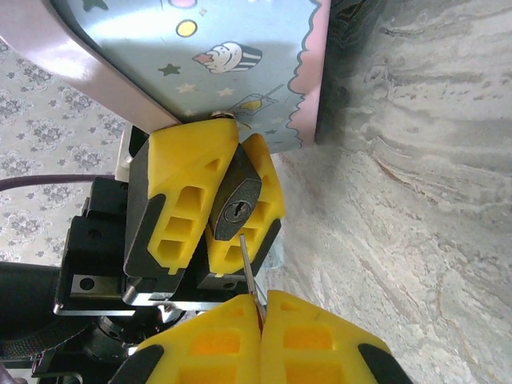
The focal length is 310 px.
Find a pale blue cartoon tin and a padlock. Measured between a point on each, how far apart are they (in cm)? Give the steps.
Pale blue cartoon tin: at (231, 56), depth ~ 9.5 cm
Padlock: at (238, 196), depth ~ 11.7 cm
Gap across the image ~ 4.3 cm
Depth gap = 11.7 - 9.5 = 2.2 cm
Distance = sqrt(gap across the image**2 + depth gap**2) = sqrt(4.3**2 + 2.2**2) = 4.8 cm
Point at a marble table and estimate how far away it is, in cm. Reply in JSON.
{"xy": [417, 160], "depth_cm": 11.9}
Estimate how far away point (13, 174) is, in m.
0.595
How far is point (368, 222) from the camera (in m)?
0.159
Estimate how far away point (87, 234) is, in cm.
14.9
